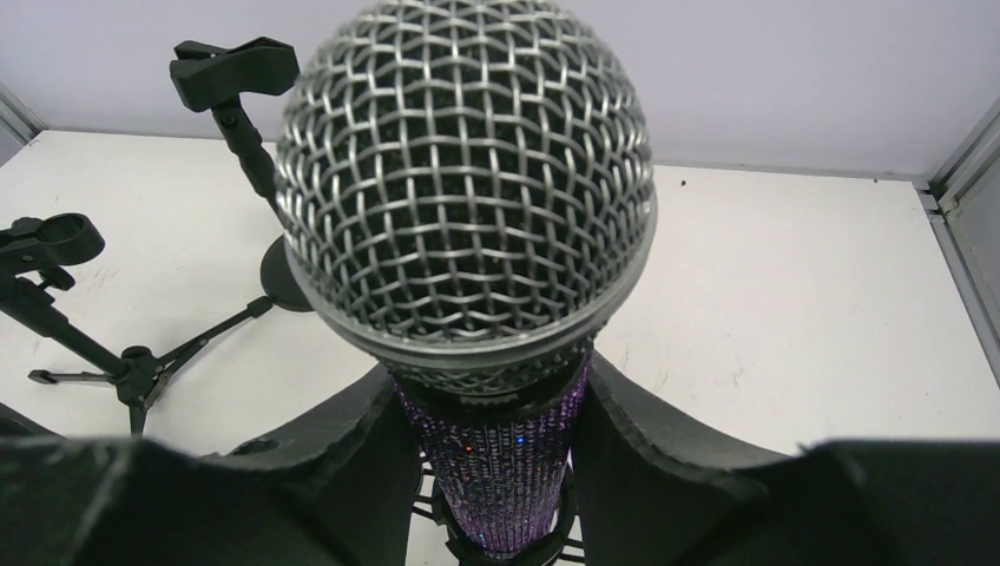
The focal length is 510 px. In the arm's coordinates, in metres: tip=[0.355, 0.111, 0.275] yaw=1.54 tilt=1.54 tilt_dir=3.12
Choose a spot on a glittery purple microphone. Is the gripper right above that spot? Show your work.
Glittery purple microphone: pixel (467, 195)
Spot straight below the gripper: (530, 534)
Gap right in the picture ≈ 0.006 m (measured in the arm's xy plane; from this camera angle, the point appears left of the landing spot)
Gap up in the picture ≈ -0.030 m (measured in the arm's xy plane; from this camera angle, the point appears above the landing spot)
Picture right, in the arm's axes = (cos(yaw), sin(yaw)) = (cos(1.54), sin(1.54)) = (0.031, 1.000)
Picture up, in the arm's axes = (-sin(yaw), cos(yaw)) = (-1.000, 0.031)
Move = gap right * picture right + gap up * picture up = 0.006 * (0.031, 1.000) + (-0.030) * (-1.000, 0.031) = (0.030, 0.005) m
New position = tip + move = (0.355, 0.111) + (0.030, 0.005) = (0.385, 0.116) m
Length of the move = sqrt(0.030^2 + 0.005^2) = 0.030 m
Lined up (within 0.02 m)? 0.030 >= 0.02, so no
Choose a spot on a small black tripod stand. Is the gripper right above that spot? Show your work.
Small black tripod stand: pixel (57, 242)
Spot straight below the gripper: (530, 534)
Gap right in the picture ≈ -0.271 m
Gap up in the picture ≈ 0.126 m
Picture right, in the arm's axes = (cos(yaw), sin(yaw)) = (cos(1.54), sin(1.54)) = (0.031, 1.000)
Picture up, in the arm's axes = (-sin(yaw), cos(yaw)) = (-1.000, 0.031)
Move = gap right * picture right + gap up * picture up = -0.271 * (0.031, 1.000) + 0.126 * (-1.000, 0.031) = (-0.134, -0.267) m
New position = tip + move = (0.355, 0.111) + (-0.134, -0.267) = (0.221, -0.156) m
Length of the move = sqrt((-0.134)^2 + (-0.267)^2) = 0.299 m
Lined up (within 0.02 m)? 0.299 >= 0.02, so no
